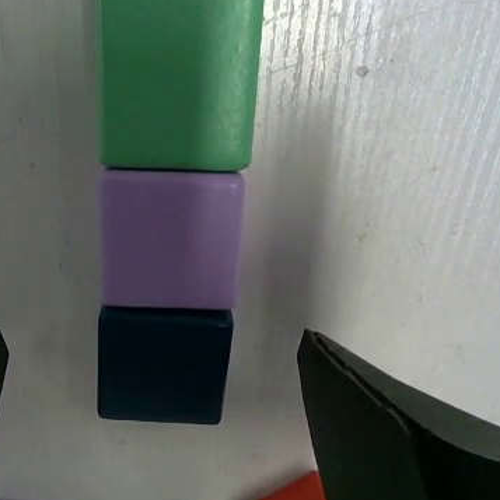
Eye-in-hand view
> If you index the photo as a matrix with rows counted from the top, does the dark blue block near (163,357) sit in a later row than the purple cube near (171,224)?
yes
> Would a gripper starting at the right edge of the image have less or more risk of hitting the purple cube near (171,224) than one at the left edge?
less
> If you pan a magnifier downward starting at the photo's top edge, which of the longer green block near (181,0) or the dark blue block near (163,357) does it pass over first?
the longer green block
